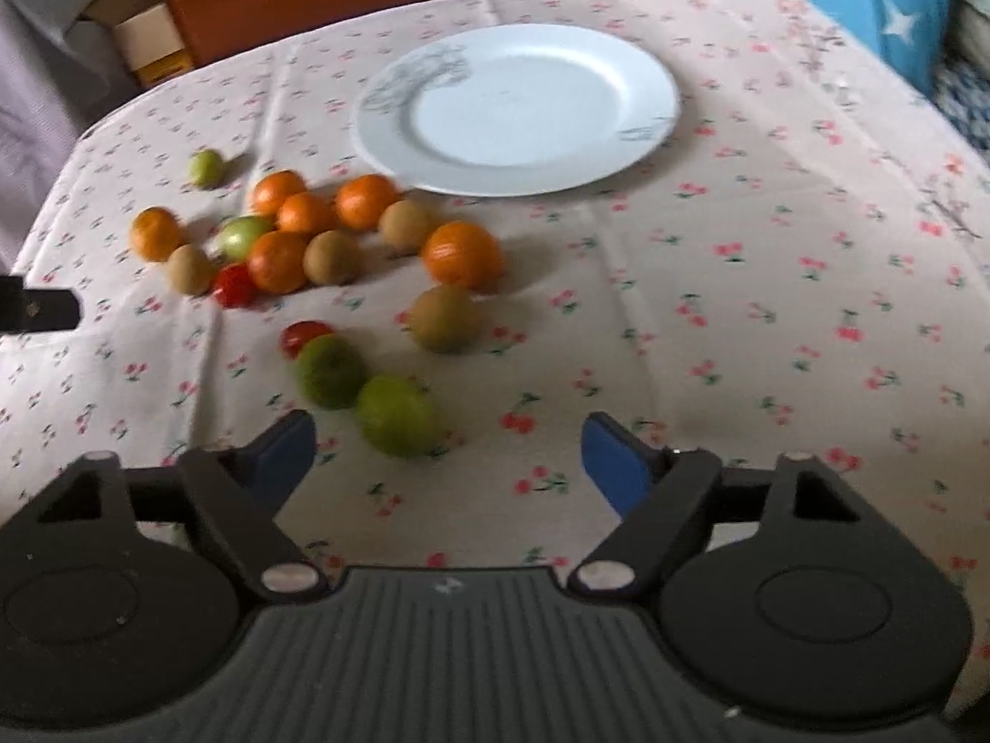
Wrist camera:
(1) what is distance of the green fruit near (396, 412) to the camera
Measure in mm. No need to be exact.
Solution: 187mm
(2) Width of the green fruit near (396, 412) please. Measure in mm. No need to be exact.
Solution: 28mm
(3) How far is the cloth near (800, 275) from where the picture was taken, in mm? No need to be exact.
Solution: 215mm
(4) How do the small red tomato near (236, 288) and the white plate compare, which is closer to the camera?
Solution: the small red tomato
